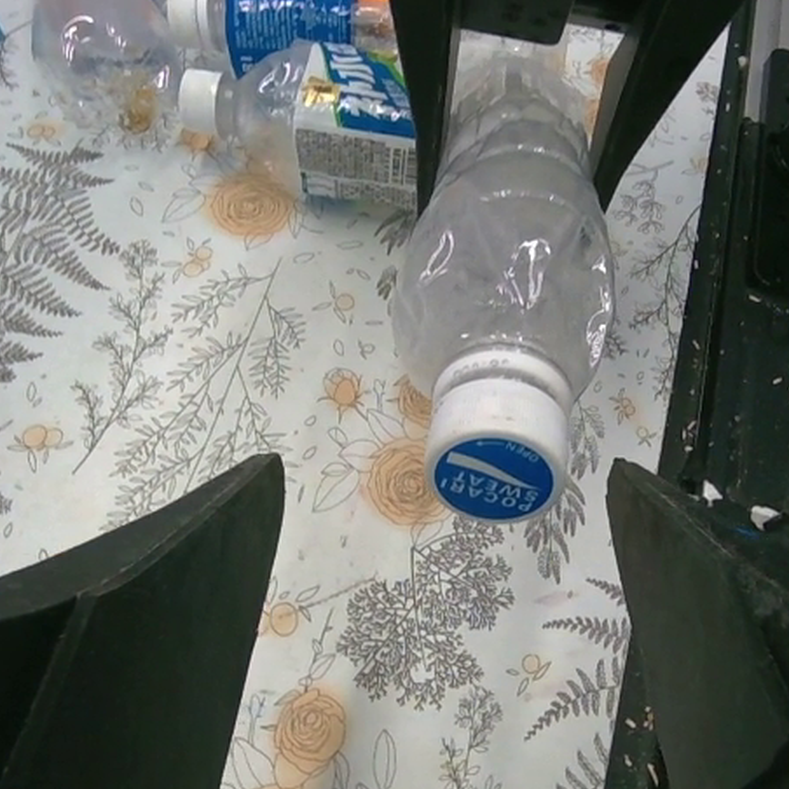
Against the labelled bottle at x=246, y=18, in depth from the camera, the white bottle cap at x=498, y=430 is closer.
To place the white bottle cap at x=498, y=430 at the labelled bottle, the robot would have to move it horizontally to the left in the image.
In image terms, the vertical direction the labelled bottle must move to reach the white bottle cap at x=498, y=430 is down.
